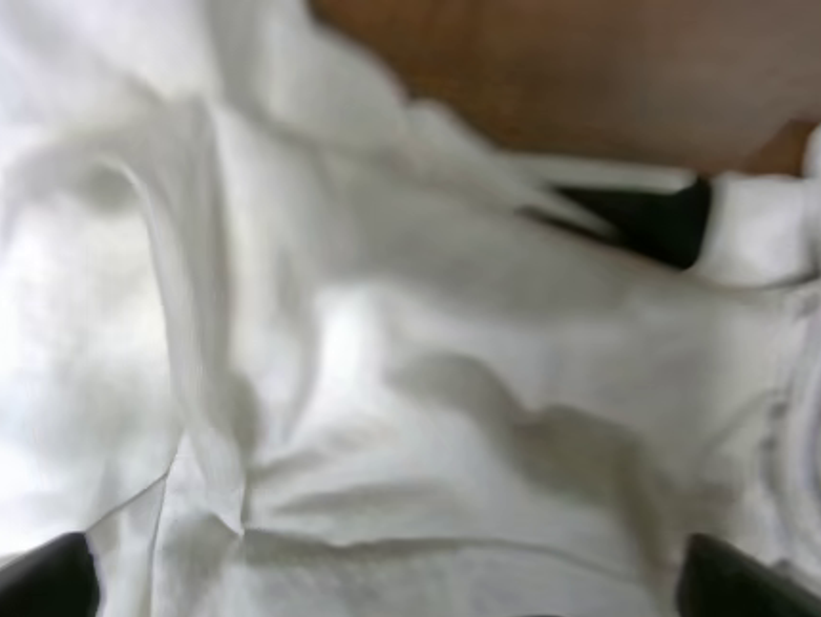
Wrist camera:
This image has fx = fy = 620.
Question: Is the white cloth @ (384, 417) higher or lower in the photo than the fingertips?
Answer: higher

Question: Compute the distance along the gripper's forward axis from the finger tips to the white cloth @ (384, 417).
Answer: roughly 1.8 in

